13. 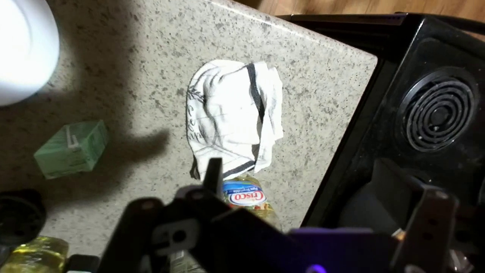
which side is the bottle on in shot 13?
left
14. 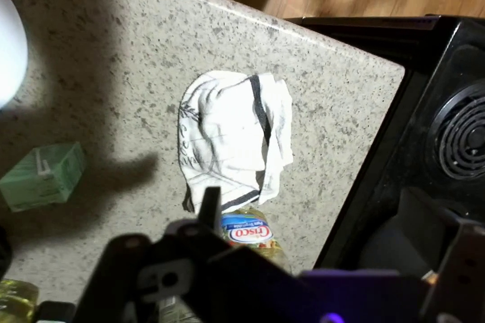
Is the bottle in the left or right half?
left
